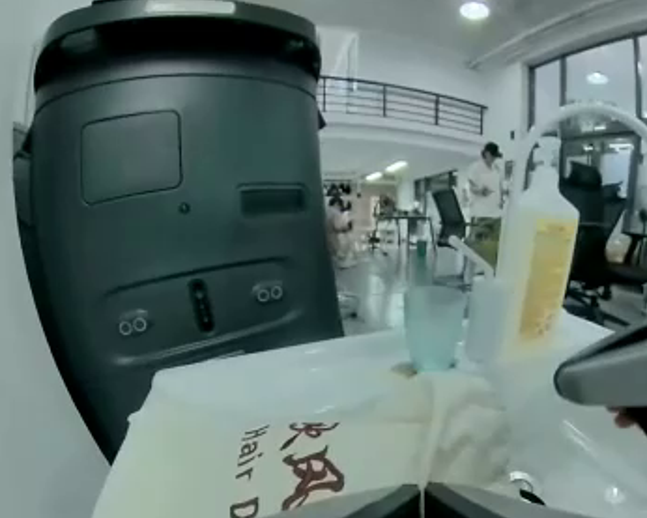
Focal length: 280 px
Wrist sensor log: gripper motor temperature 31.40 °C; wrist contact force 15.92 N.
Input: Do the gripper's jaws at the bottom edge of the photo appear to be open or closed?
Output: They appear closed, or nearly so
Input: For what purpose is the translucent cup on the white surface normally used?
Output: Holding liquids for drinking or rinsing
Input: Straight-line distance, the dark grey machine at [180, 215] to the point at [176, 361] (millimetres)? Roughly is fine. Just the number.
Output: 233
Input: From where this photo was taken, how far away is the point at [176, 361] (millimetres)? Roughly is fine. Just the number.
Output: 468
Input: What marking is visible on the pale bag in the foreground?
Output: The bag bears dark reddish-brown Chinese characters and English lettering that includes the word "Hair".
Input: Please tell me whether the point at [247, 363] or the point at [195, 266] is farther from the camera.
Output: point at [195, 266]
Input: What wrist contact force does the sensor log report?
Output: The sensor log reports a wrist contact force of 15.92 N.
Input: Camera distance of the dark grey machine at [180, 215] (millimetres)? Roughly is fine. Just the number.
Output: 464
